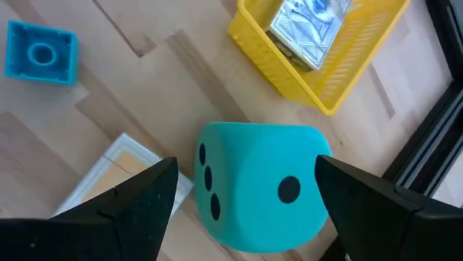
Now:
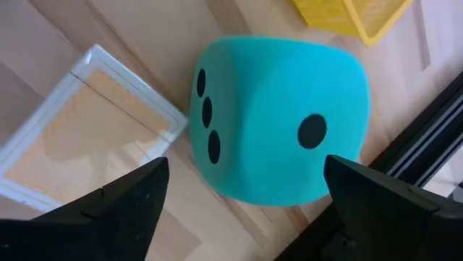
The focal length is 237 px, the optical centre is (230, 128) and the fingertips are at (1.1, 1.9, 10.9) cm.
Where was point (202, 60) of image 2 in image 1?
[202, 136]
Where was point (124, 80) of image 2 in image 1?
[144, 157]
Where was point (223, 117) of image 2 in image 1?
[221, 183]
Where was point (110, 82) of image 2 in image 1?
[133, 160]
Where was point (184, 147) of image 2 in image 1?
[191, 207]
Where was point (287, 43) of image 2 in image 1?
[263, 127]
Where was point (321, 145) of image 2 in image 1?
[298, 199]
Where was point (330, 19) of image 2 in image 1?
[298, 95]
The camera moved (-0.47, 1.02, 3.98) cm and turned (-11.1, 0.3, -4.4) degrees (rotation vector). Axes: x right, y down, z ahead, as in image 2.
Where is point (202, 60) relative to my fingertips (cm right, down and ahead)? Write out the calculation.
Same point in image 1: (202, 136)
Lens distortion: small
With the camera's turn undone = (202, 136) rotated by (11.1, -0.3, 4.4) degrees = (202, 88)
Disparity in y = 88 - 60 = 28 px
Pixels from centre = 88 - 128 = -40 px
Depth = (focal length * move down - pixels from centre * move ahead) / disparity = (237 * 1.02 - (-40) * 3.98) / 28 = (241.74 - (-159.2)) / 28 = 400.94 / 28 = 14.3 cm
Right of the camera = (x - centre x) * depth / focal length = (202 - 230) * 14.3 / 237 = -1.7 cm
Down from the camera = (y - centre y) * depth / focal length = (60 - 128) * 14.3 / 237 = -4.1 cm
From the fingertips = (right, down, depth) - fingertips = (-1.7, -4.1, 14.3) - (1.1, 1.9, 10.9) = (-2.8, -6.0, 3.4) cm
If I closed now, would that point be between the fingertips? no
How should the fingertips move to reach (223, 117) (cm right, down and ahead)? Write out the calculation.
Same point in image 1: (221, 183)
Lens distortion: small
With the camera's turn undone = (221, 183) rotated by (11.1, -0.3, 4.4) degrees = (218, 135)
Disparity in y = 135 - 117 = 18 px
Pixels from centre = 135 - 128 = 7 px
Depth = (focal length * move down - pixels from centre * move ahead) / disparity = (237 * 1.02 - 7 * 3.98) / 18 = (241.74 - 27.86) / 18 = 213.88 / 18 = 11.9 cm
Right of the camera = (x - centre x) * depth / focal length = (223 - 230) * 11.9 / 237 = -0.4 cm
Down from the camera = (y - centre y) * depth / focal length = (117 - 128) * 11.9 / 237 = -0.6 cm
From the fingertips = (right, down, depth) - fingertips = (-0.4, -0.6, 11.9) - (1.1, 1.9, 10.9) = (-1.5, -2.5, 1.0) cm
If I closed now, would that point be between the fingertips? no
